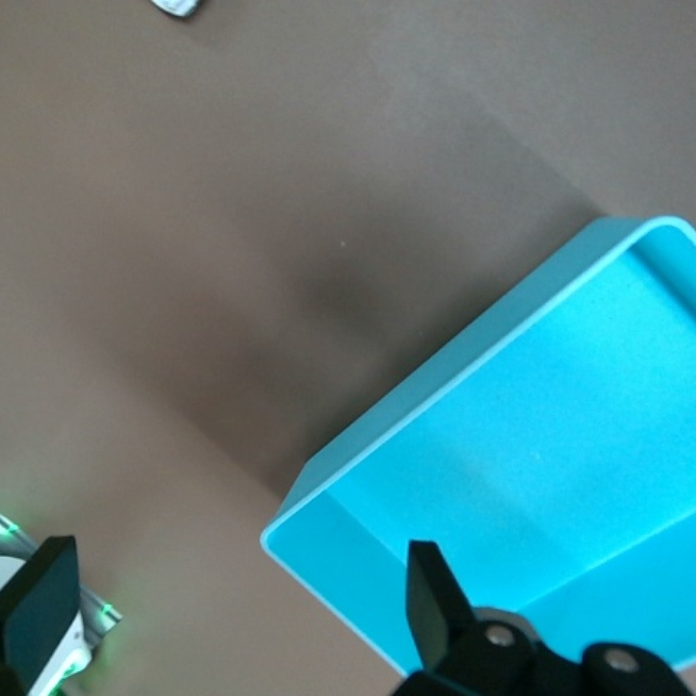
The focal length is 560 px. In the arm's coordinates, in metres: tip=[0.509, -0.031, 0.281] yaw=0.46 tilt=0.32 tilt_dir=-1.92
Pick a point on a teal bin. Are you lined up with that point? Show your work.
Teal bin: pixel (563, 448)
Where the gripper would land: (353, 307)
Gap right in the picture ≈ 0.162 m
Gap up in the picture ≈ -0.100 m
Picture right, in the arm's axes = (cos(yaw), sin(yaw)) = (cos(0.46), sin(0.46)) = (0.896, 0.444)
Picture up, in the arm's axes = (-sin(yaw), cos(yaw)) = (-0.444, 0.896)
Move = gap right × picture right + gap up × picture up = 0.162 × (0.896, 0.444) + (-0.100) × (-0.444, 0.896) = (0.190, -0.018) m
Target = tip + move = (0.509, -0.031) + (0.190, -0.018) = (0.699, -0.049) m
Distance to move = √(0.190² + (-0.018)²) = 0.191 m
Lined up (within 0.02 m)? 0.191 ≥ 0.02, so no
